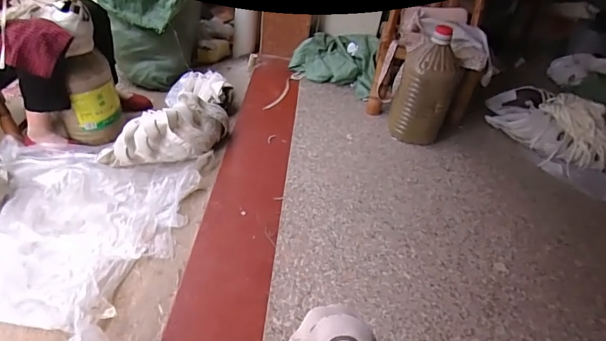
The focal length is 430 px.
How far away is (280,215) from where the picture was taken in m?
1.240

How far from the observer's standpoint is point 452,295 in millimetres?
1098

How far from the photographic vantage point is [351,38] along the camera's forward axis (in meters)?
1.930

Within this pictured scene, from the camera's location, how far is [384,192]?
54.55 inches

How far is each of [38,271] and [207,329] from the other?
43.6cm

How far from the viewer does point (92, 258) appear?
106.2 cm

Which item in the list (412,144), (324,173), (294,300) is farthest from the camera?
(412,144)

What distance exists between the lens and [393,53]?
5.250 ft

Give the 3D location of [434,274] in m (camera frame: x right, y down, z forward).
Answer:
(0.350, 0.276, 1.145)

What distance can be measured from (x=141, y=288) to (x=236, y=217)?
0.308 m

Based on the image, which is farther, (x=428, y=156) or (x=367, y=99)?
(x=367, y=99)

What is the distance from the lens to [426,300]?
1.076m

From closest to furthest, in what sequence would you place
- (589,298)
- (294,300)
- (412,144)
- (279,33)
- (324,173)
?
(294,300)
(589,298)
(324,173)
(412,144)
(279,33)

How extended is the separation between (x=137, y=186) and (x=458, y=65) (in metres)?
1.164

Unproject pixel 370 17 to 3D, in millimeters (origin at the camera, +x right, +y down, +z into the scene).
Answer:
(298, -674, 1904)

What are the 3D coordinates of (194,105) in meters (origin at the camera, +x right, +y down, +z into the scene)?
(-0.343, -0.203, 1.359)

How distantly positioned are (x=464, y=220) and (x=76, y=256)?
108.0 centimetres

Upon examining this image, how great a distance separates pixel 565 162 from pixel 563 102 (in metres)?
0.274

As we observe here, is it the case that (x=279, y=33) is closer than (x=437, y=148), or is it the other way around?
(x=437, y=148)

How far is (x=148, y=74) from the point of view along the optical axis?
1.759 metres

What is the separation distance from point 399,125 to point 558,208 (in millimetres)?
586

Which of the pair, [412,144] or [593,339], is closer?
[593,339]

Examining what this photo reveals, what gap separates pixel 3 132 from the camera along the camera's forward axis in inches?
53.94
